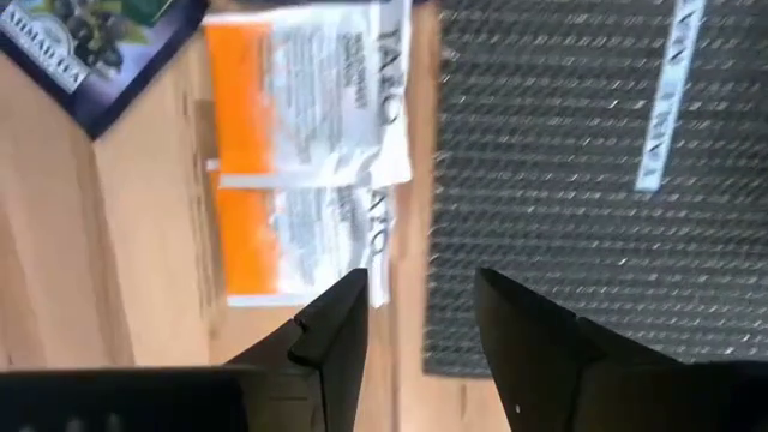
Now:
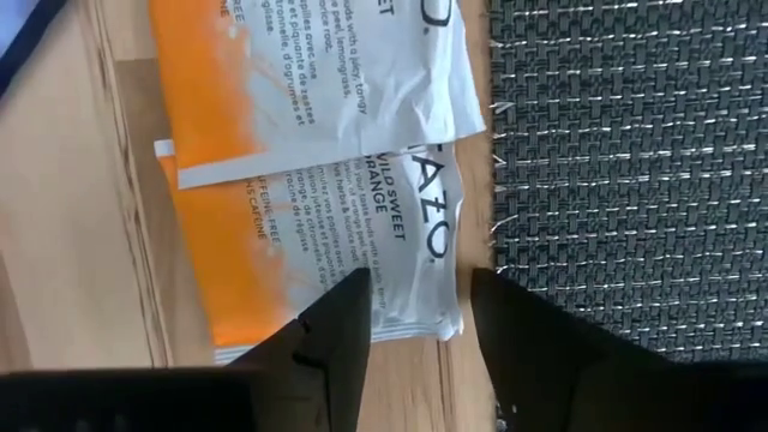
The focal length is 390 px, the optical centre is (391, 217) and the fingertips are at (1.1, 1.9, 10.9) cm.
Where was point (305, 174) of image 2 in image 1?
[299, 193]
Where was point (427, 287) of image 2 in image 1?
[370, 269]
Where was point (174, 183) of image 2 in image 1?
[219, 184]
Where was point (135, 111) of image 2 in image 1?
[201, 131]
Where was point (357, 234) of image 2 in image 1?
[327, 234]
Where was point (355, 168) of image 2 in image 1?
[330, 193]
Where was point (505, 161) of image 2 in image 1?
[442, 190]
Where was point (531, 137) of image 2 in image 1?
[458, 177]
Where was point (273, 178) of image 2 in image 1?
[278, 192]
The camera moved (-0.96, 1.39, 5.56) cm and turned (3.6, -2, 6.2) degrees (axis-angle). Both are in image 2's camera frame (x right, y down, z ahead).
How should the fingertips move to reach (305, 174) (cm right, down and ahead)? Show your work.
In image 1: (299, 193)
Lens distortion: small
With the camera's turn undone = (299, 193) rotated by (-3.6, 2, -6.2) degrees = (313, 227)
Shift in y = 227 - 174 = 53 px
Pixels from centre = 227 - 217 = 10 px
Depth = (focal length × move down - pixels from centre × move ahead) / shift = (390 × 1.39 - 10 × 5.56) / 53 = (542.1 - 55.6) / 53 = 486.5 / 53 = 9.2 cm
Right of the camera = (x - centre x) × depth / focal length = (305 - 391) × 9.2 / 390 = -2.0 cm
Down from the camera = (y - centre y) × depth / focal length = (174 - 217) × 9.2 / 390 = -1.0 cm
From the fingertips = (right, down, depth) - fingertips = (-2.0, -1.0, 9.2) - (1.1, 1.9, 10.9) = (-3.1, -2.9, -1.7) cm
Would closing now pinch that exact spot? no
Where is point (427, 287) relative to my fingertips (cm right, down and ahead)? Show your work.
In image 1: (370, 269)
Lens distortion: small
With the camera's turn undone = (370, 269) rotated by (-3.6, 2, -6.2) degrees = (391, 295)
Shift in x = 391 - 427 = -36 px
Pixels from centre = 391 - 391 = 0 px
Depth = (focal length × move right - pixels from centre × move ahead) / shift = (390 × (-0.96) - 0 × 5.56) / (-36) = (-374.4 - 0) / (-36) = -374.4 / (-36) = 10.4 cm
Right of the camera = (x - centre x) × depth / focal length = (427 - 391) × 10.4 / 390 = 1.0 cm
Down from the camera = (y - centre y) × depth / focal length = (287 - 217) × 10.4 / 390 = 1.9 cm
From the fingertips = (right, down, depth) - fingertips = (1.0, 1.9, 10.4) - (1.1, 1.9, 10.9) = (-0.1, 0.0, -0.5) cm
Would closing now pinch that exact spot? yes
